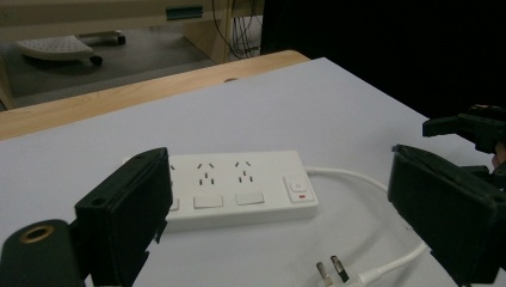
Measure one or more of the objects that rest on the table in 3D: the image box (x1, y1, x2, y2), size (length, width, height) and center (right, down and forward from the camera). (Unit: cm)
- white power strip: [166, 151, 319, 232], [15.6, 8.5, 2.7], [-1.4, 5.2, 30.0] cm

